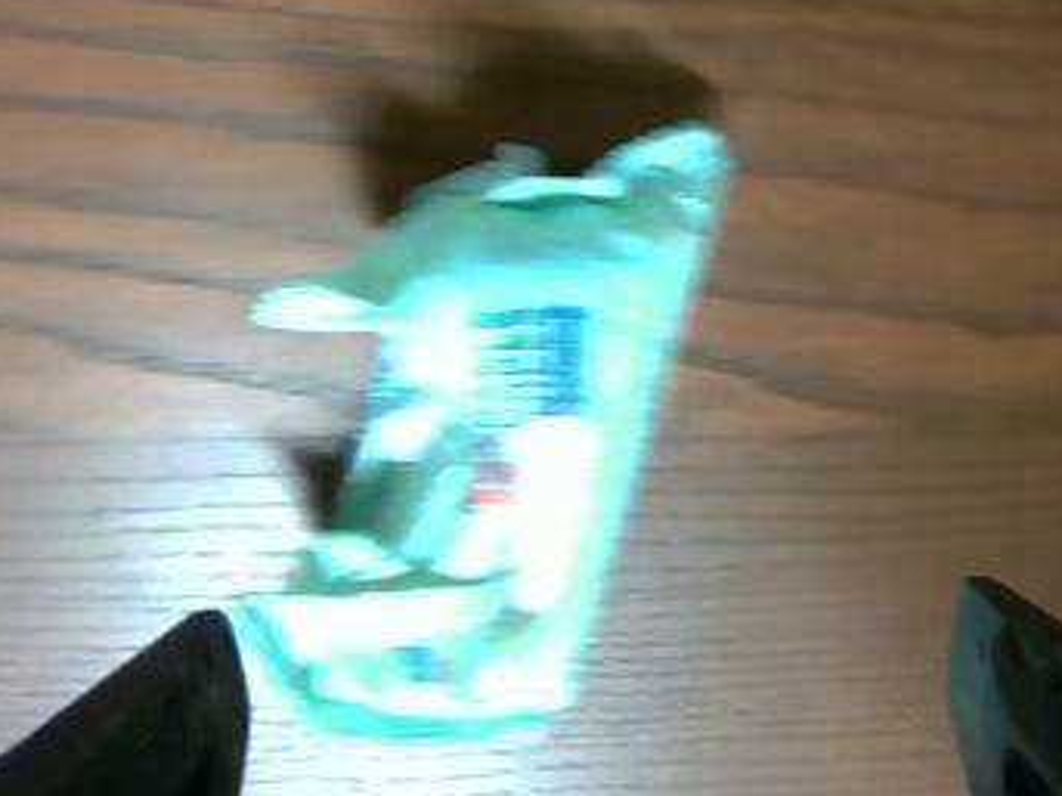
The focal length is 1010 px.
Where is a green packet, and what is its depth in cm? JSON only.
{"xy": [521, 286], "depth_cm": 15.3}
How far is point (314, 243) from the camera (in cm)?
18.8
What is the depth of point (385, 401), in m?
0.169
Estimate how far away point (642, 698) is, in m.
0.223
